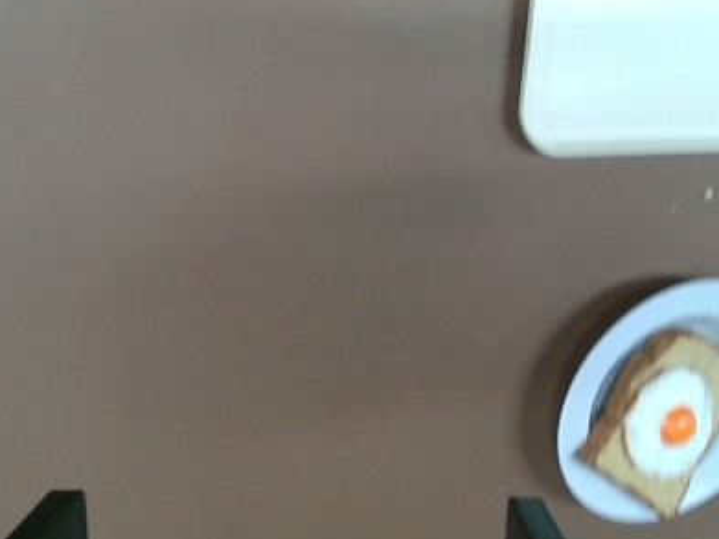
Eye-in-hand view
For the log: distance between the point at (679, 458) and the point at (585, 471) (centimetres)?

7.9 centimetres

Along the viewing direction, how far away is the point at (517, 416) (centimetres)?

58.3 centimetres

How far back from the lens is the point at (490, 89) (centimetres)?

48.0 centimetres

